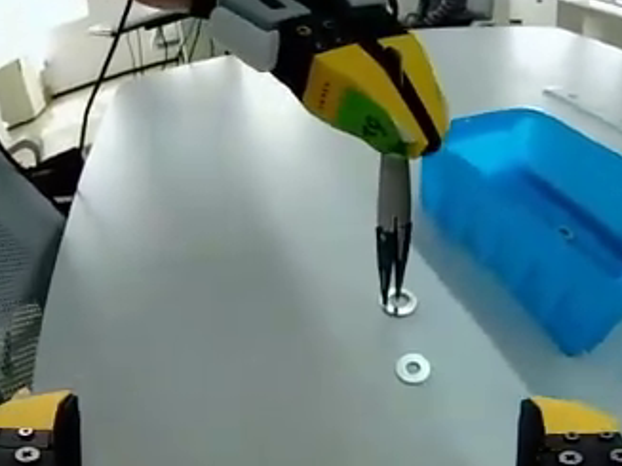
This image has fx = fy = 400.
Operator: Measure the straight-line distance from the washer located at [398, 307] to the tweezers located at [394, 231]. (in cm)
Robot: roughly 5 centimetres
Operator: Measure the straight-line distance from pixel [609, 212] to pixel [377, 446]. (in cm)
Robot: roughly 22 centimetres
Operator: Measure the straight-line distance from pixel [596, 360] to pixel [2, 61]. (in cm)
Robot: roughly 457 centimetres
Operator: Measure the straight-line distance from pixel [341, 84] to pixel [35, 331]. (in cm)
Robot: roughly 25 centimetres
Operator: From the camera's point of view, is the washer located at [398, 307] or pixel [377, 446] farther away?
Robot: I'd go with the washer located at [398, 307].
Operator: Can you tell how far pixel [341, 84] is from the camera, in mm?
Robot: Approximately 129 millimetres.
